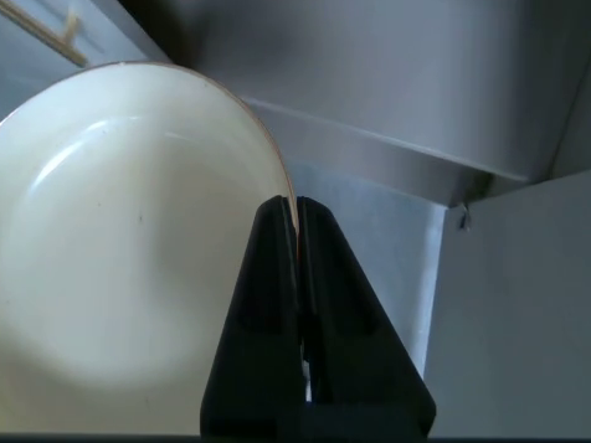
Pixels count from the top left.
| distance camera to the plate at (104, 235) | 0.159 m |
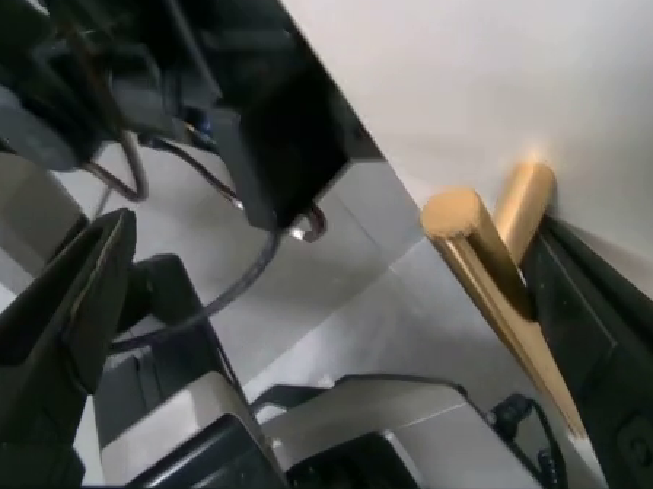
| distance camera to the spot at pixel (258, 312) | 0.876 m |
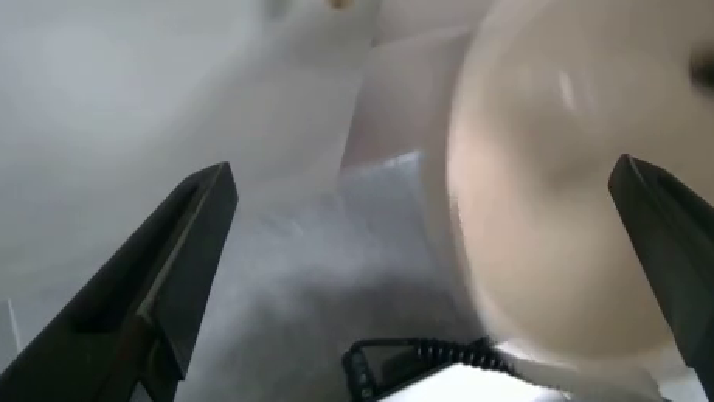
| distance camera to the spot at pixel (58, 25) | 0.178 m |
